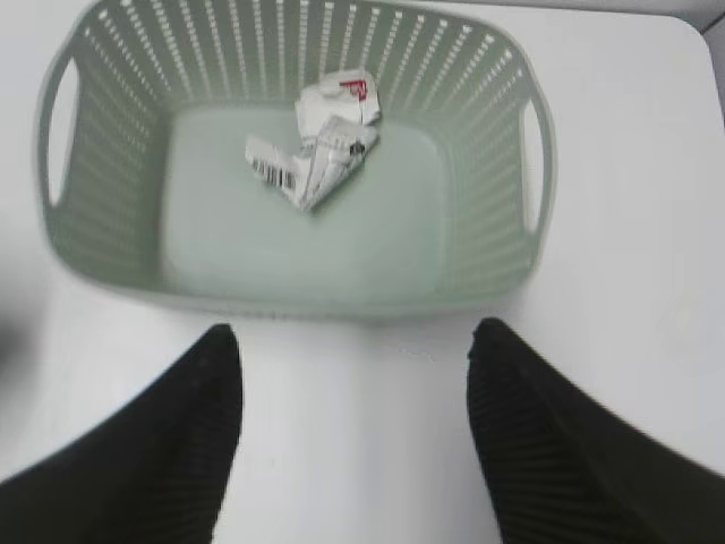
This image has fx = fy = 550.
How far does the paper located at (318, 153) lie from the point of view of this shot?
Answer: Roughly 29.1 cm from the viewpoint.
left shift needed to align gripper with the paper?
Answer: Yep.
